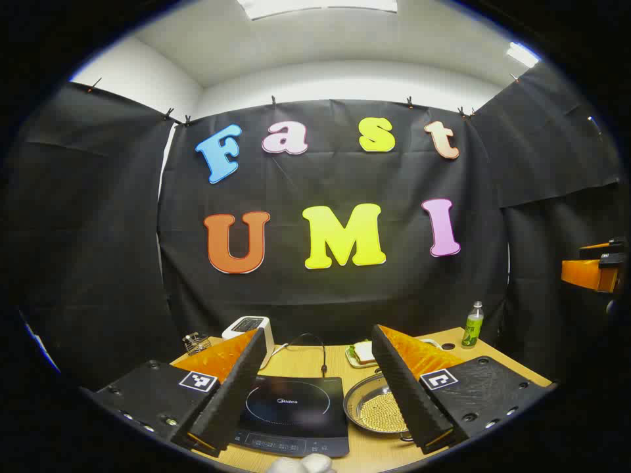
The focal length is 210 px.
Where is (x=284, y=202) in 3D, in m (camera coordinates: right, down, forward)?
(-0.136, -0.167, 0.896)

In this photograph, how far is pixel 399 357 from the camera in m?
0.091

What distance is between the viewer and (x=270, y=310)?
32.76 inches

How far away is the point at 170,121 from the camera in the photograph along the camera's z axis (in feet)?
2.650

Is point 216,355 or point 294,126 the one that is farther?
point 294,126

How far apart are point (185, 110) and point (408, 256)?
2241mm

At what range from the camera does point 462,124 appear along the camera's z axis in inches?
34.42

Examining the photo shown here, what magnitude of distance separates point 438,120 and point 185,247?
1572 millimetres

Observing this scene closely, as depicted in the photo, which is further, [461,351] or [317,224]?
[317,224]

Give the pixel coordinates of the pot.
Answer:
(374, 407)

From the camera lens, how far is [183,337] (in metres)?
0.783

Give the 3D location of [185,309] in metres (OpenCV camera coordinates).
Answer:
(-0.627, 0.392, 0.807)

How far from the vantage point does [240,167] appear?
912 millimetres

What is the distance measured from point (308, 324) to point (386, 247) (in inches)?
19.56

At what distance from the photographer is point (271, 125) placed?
94.5cm

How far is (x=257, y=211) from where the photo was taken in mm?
889

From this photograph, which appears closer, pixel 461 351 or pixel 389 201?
pixel 461 351

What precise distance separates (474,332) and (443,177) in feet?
2.624

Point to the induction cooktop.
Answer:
(294, 410)
